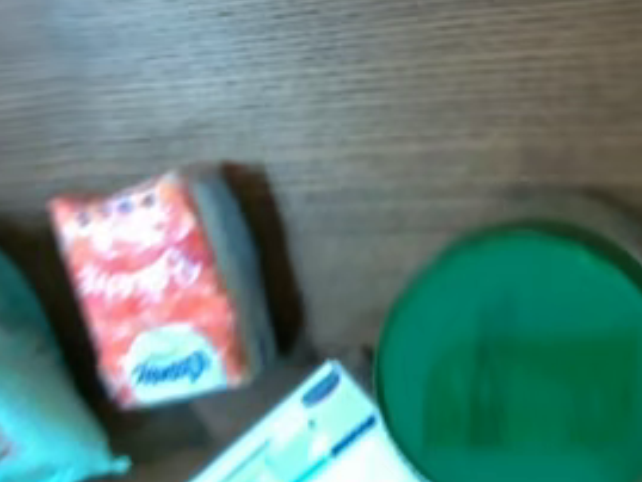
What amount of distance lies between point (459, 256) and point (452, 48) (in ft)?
0.326

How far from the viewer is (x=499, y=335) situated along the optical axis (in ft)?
0.524

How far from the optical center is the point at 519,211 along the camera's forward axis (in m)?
0.236

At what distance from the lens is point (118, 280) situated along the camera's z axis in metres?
0.263

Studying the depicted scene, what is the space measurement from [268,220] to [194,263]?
0.032m

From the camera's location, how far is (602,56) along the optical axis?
21.9cm

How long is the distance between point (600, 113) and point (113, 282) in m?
0.161

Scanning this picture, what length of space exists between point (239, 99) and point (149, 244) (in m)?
0.056

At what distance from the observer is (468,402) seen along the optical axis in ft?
0.540

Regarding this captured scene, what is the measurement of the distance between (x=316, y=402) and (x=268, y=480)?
0.032 m

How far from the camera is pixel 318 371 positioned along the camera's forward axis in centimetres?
24.8

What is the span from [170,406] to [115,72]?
12.0cm

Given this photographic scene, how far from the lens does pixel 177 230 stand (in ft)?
0.821

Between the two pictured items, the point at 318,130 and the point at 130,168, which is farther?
the point at 130,168

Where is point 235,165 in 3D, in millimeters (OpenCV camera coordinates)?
(-27, -25, 273)

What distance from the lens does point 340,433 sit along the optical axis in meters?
0.246

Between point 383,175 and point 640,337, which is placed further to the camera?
point 383,175

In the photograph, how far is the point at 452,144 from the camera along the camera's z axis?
0.793 feet

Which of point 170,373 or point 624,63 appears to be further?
point 170,373

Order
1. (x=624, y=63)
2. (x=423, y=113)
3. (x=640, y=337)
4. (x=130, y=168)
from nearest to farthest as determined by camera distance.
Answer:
(x=640, y=337) → (x=624, y=63) → (x=423, y=113) → (x=130, y=168)

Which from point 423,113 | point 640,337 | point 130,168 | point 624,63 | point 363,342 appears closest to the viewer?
point 640,337

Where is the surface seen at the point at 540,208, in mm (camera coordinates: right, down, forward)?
(68, -10, 233)

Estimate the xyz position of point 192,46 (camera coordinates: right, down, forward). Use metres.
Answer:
(-0.041, -0.064, 0.272)
